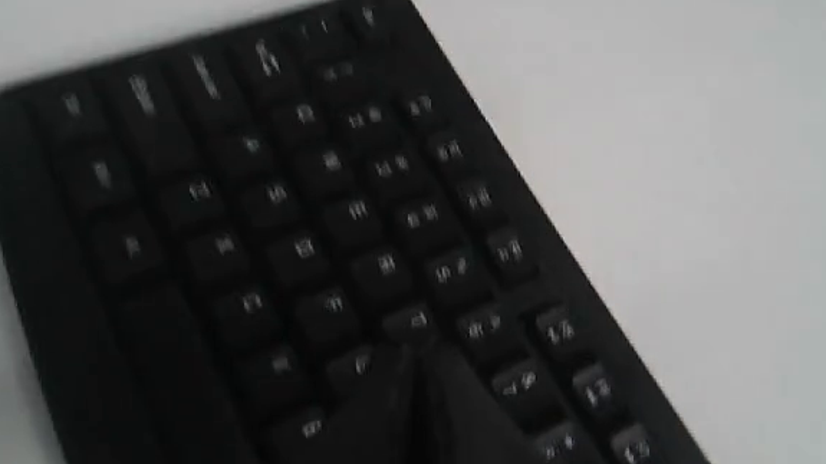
**Question:** Before approaching the keyboard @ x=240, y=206, how far must I move horizontally and vertically to be lined up?
**Answer:** 48 millimetres to the left / 10 millimetres up

**Question:** how much further forward from the jaw tips to the keyboard
**Answer:** 90 millimetres

